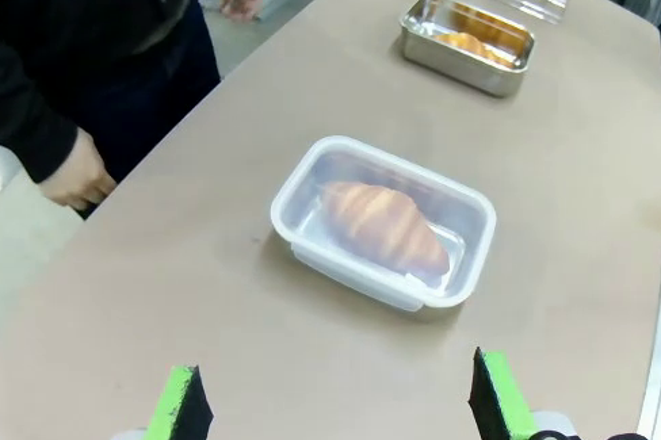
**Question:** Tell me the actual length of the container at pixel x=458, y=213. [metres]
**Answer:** Judging from the image, the container at pixel x=458, y=213 is about 0.198 metres long.

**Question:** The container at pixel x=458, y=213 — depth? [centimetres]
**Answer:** The camera sees the container at pixel x=458, y=213 at a depth of 47.0 centimetres.

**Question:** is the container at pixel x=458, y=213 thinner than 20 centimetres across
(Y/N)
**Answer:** Y

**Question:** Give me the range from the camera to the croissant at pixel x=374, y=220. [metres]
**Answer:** Seen from the camera, the croissant at pixel x=374, y=220 lies at a depth of 0.460 metres.

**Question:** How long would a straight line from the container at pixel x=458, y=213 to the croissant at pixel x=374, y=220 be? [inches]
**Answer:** Measured point to point, the container at pixel x=458, y=213 and the croissant at pixel x=374, y=220 are 3.4 inches apart.

